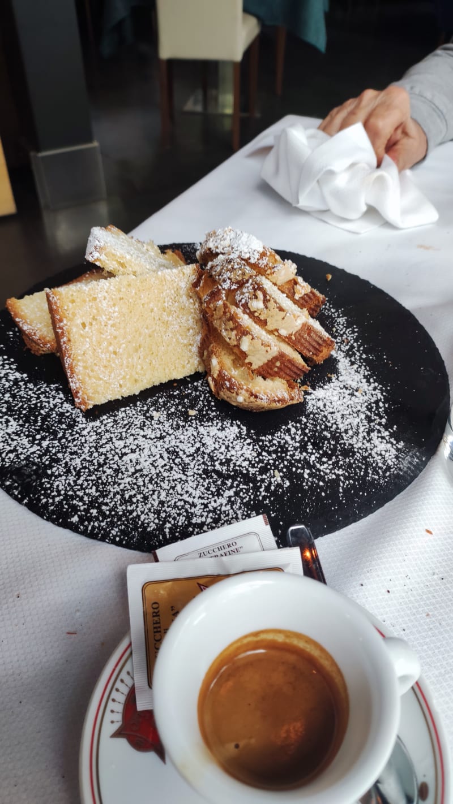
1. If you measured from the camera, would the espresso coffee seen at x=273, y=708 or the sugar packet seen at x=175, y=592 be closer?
espresso coffee
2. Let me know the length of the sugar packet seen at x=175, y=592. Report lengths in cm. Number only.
7.1
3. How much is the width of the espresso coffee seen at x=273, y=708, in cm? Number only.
4.9
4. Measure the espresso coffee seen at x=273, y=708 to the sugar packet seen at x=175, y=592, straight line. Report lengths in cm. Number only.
5.9
